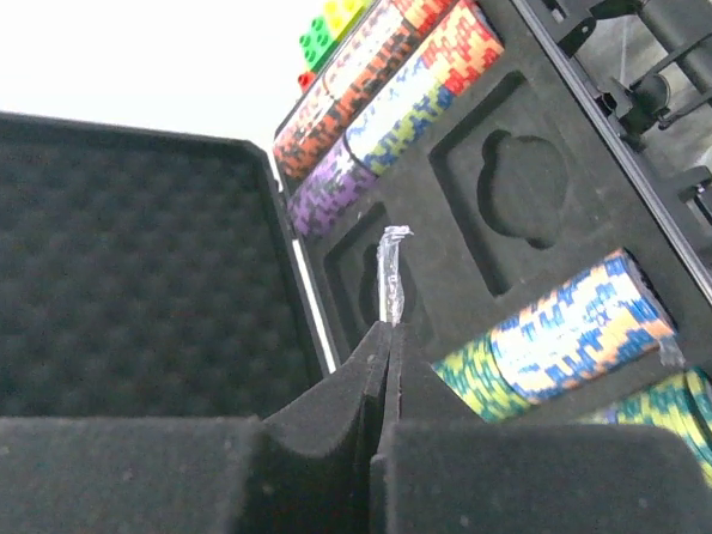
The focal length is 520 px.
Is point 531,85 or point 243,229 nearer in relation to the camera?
point 531,85

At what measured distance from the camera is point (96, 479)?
33 mm

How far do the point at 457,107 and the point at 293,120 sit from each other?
5.19 inches

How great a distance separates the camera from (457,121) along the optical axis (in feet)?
0.88

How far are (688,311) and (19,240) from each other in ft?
1.11

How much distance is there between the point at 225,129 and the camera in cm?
58.4

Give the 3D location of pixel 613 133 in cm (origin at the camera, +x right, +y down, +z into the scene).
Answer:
(10.6, -5.5, 20.3)

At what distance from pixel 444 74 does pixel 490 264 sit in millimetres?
99

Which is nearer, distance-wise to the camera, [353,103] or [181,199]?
[353,103]

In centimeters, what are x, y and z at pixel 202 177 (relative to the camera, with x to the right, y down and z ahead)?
(-10.9, -6.4, 38.9)

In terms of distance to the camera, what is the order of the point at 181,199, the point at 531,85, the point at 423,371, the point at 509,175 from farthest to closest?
the point at 181,199 → the point at 509,175 → the point at 531,85 → the point at 423,371

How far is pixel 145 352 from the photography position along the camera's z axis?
309mm

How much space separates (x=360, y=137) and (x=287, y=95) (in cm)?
22.2

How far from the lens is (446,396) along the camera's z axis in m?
0.09

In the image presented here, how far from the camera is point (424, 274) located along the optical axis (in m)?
0.28

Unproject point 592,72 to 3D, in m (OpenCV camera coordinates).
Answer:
(0.127, -0.105, 0.266)

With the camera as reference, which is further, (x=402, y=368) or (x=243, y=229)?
(x=243, y=229)

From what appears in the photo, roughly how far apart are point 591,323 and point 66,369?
0.26 m

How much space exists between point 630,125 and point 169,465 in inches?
8.93

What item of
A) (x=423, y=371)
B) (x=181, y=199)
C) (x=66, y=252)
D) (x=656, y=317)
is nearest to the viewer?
(x=423, y=371)

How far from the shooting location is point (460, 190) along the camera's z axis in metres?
0.28

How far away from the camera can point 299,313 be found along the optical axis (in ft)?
1.14

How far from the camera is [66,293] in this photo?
0.31m
